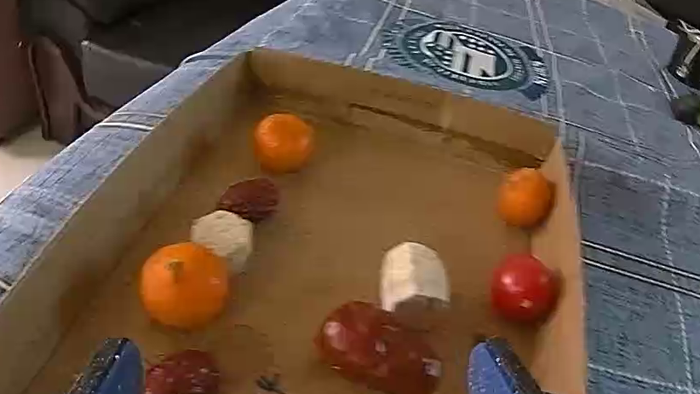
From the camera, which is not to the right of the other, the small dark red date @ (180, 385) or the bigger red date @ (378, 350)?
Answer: the small dark red date
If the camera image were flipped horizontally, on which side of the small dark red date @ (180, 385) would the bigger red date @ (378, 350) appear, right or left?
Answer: left
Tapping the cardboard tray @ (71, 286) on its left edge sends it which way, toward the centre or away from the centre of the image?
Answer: toward the centre
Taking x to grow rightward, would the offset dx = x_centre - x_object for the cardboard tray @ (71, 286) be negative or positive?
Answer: positive
